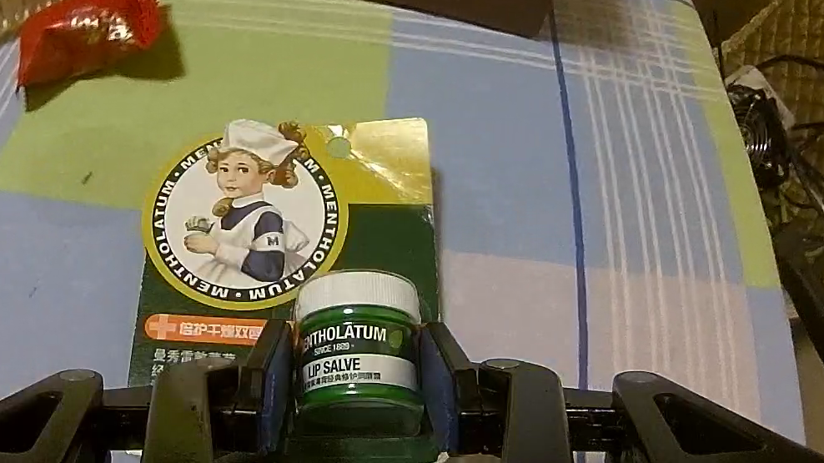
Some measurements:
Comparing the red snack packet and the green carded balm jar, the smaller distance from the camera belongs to the green carded balm jar.
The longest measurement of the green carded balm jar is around 1.5 inches.
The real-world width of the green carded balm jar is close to 1.0 inches.
